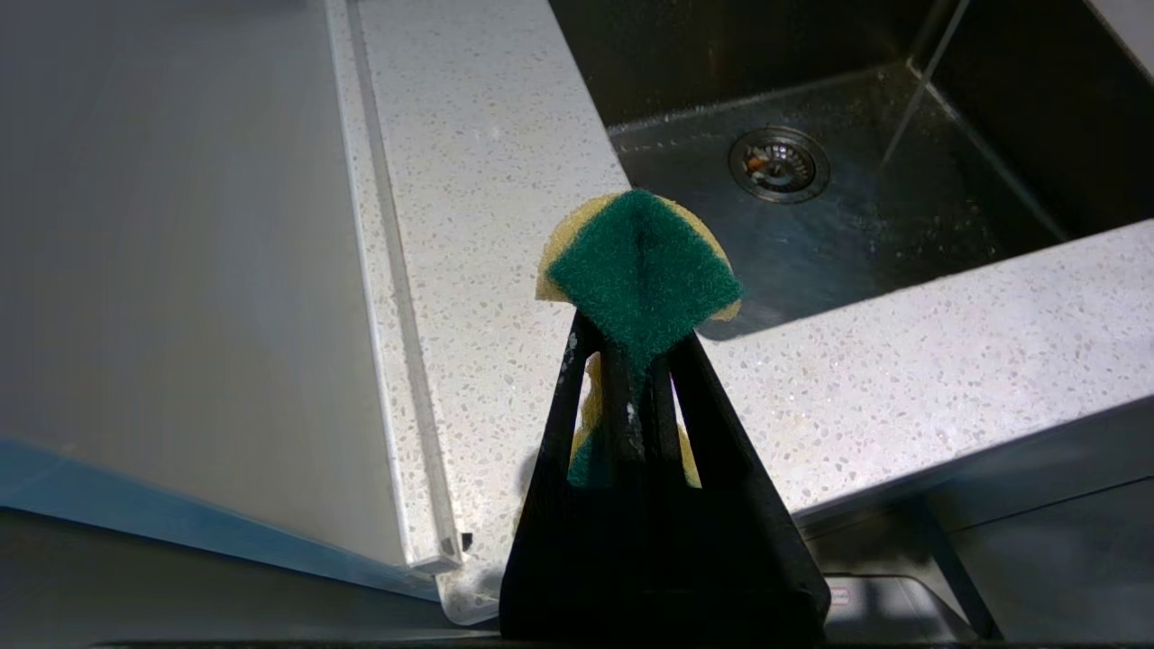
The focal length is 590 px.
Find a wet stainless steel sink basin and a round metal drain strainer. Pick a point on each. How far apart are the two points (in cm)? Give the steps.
Wet stainless steel sink basin: pixel (843, 228), depth ≈ 65.4 cm
Round metal drain strainer: pixel (779, 165), depth ≈ 69.7 cm
Offset across the image ≈ 10.1 cm
Depth offset = 69.7 − 65.4 = 4.3 cm
Straight-line distance = √(offset across the image² + depth offset²) = √(10.1² + 4.3²) = 11.0 cm
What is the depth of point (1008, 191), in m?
0.672
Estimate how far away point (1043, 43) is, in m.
0.621
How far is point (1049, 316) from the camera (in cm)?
34.0
